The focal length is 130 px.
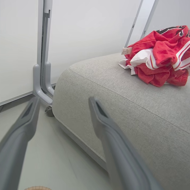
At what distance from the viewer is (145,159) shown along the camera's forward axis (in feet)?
1.11

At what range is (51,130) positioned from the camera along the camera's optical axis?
604 millimetres

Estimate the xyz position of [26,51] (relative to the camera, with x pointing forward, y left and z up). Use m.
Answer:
(0.553, 0.320, 0.206)

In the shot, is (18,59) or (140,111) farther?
(18,59)

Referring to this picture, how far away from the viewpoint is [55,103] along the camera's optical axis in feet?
1.67

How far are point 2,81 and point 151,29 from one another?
4.546ft

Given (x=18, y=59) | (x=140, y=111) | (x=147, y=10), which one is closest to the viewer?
(x=140, y=111)

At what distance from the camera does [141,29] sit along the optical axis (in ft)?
4.54

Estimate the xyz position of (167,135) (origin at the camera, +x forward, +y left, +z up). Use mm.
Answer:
(312, -155, -87)

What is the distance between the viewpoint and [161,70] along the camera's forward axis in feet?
1.20

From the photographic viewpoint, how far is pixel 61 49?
739 mm

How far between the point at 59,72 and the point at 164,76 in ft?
2.03

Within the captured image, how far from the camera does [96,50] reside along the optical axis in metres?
1.06

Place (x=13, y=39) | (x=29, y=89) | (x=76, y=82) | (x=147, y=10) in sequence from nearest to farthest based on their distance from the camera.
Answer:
(x=76, y=82)
(x=13, y=39)
(x=29, y=89)
(x=147, y=10)

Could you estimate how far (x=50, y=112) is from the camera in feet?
2.18

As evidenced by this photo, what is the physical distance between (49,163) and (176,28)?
0.63 m

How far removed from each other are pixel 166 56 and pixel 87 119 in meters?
0.27

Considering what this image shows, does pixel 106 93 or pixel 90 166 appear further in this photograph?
pixel 90 166

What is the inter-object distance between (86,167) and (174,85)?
0.42 m

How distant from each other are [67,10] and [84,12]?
0.456ft

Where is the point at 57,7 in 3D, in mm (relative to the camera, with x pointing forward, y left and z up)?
(578, 178, 426)

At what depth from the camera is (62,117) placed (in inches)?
19.45

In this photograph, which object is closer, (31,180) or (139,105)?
(139,105)
